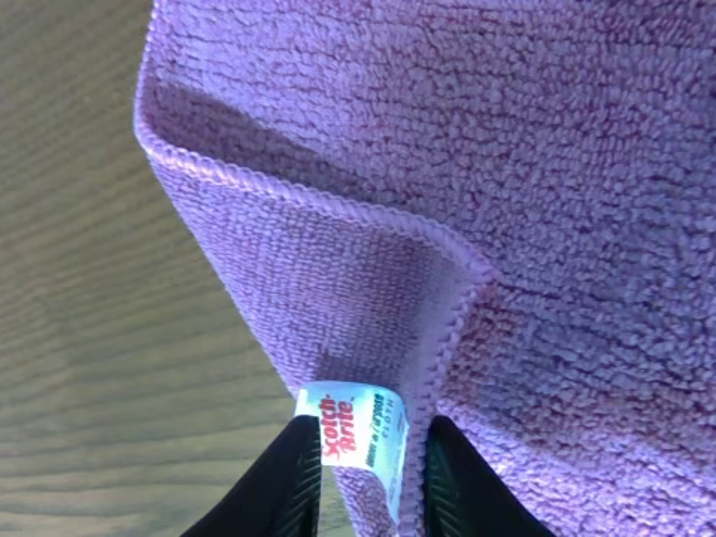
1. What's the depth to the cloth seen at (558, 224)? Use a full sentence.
Seen from the camera, the cloth seen at (558, 224) lies at a depth of 0.093 m.
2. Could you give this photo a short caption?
Gripper at a folded purple cloth
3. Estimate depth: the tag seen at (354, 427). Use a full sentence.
The tag seen at (354, 427) has a depth from the camera of 0.102 m.
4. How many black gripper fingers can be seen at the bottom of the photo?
There are two black gripper fingers.
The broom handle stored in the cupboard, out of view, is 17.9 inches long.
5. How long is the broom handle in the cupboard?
17.9 inches
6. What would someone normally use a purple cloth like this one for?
It is normally used for wiping and cleaning surfaces.
